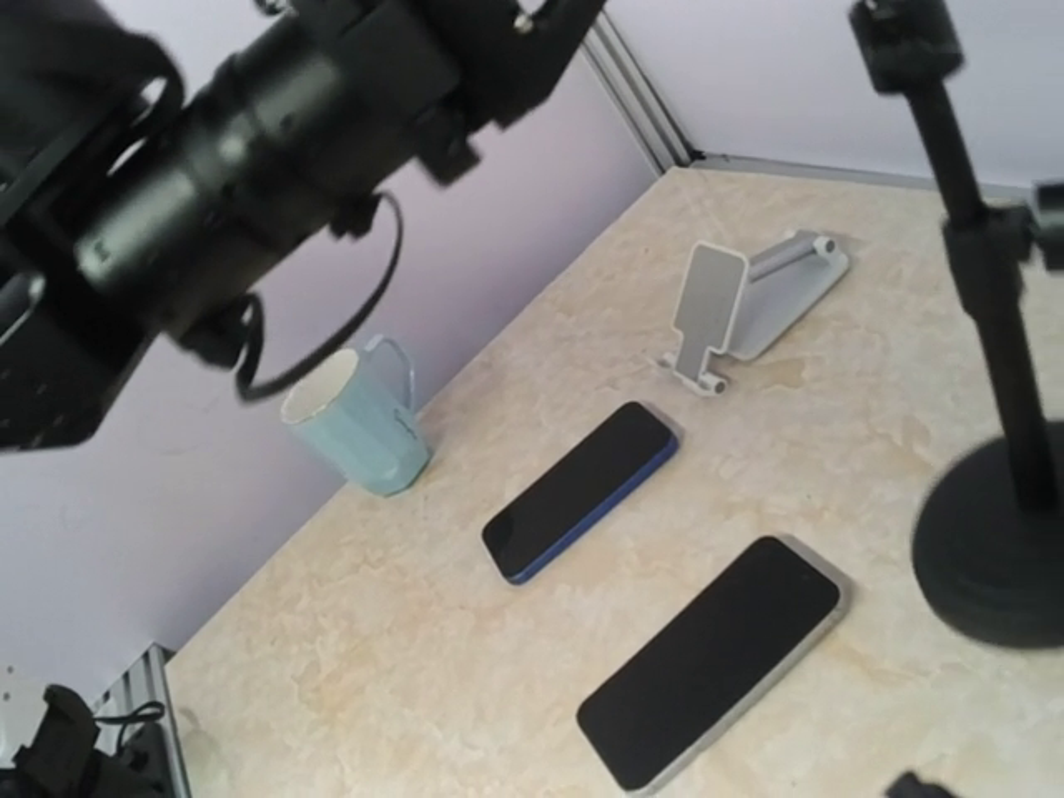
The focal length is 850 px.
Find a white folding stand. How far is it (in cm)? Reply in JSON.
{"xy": [740, 323], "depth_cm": 60.1}
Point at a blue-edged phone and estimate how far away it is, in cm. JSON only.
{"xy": [629, 444], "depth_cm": 56.6}
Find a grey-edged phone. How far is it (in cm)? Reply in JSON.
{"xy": [777, 599], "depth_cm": 41.1}
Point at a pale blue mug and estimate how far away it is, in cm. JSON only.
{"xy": [341, 408], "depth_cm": 64.5}
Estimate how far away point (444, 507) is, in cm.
65.8
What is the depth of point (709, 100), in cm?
78.2
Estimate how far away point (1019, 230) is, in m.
0.23
